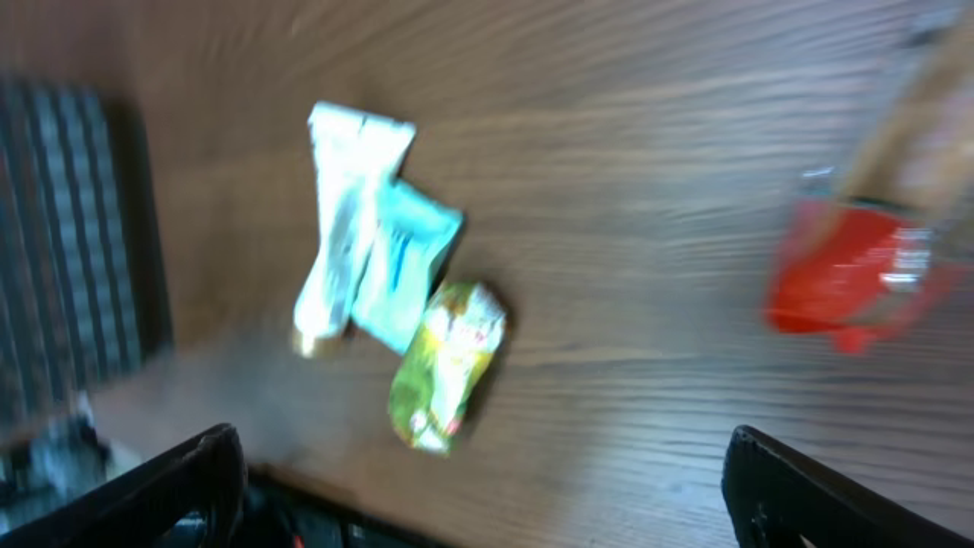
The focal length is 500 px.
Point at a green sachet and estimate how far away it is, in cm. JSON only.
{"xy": [458, 337], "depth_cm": 34.1}
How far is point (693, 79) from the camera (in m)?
0.281
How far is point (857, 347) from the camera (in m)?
0.261
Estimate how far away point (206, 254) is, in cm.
57.5
